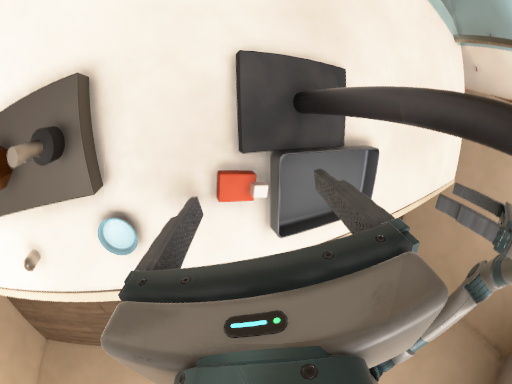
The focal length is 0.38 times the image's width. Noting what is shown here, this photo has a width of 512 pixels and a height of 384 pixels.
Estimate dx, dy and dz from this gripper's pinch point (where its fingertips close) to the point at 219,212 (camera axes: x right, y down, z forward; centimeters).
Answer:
(-4.8, 2.5, 4.1)

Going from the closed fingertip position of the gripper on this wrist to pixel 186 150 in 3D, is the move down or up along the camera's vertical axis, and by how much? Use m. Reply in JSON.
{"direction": "up", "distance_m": 0.048}

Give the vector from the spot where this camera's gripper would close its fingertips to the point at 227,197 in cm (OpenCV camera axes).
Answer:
(-3.4, 0.5, 1.7)

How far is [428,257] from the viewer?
206.3cm

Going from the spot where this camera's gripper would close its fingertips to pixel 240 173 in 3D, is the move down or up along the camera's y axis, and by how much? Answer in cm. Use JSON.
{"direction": "up", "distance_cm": 2.3}

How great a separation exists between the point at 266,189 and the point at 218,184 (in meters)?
0.06

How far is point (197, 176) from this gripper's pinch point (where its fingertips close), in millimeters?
74

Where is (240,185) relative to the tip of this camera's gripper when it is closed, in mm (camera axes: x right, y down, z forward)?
(-19, -9, 18)

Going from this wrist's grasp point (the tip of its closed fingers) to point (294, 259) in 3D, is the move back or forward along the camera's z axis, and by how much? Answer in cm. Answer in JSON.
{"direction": "back", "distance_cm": 13.7}

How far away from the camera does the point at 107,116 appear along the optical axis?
0.16 meters

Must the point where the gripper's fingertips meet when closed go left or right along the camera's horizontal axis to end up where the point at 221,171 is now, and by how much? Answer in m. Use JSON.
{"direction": "left", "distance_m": 0.041}

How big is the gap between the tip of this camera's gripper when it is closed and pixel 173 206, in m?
0.10

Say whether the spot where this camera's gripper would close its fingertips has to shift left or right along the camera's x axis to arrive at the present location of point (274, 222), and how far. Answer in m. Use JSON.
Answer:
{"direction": "right", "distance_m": 0.024}

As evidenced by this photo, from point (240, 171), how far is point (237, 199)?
3.4cm

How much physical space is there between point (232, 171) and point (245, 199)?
0.04m

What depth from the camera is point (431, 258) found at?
2.01 meters

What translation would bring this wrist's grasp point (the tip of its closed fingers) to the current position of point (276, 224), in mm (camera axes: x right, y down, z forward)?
(27, 42, 49)

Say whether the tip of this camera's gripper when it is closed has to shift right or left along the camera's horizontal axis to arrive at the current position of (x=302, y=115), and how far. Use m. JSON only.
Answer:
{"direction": "right", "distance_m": 0.057}

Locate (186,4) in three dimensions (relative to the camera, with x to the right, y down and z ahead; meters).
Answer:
(-0.079, -0.214, 0.137)

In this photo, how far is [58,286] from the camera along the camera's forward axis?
0.600ft
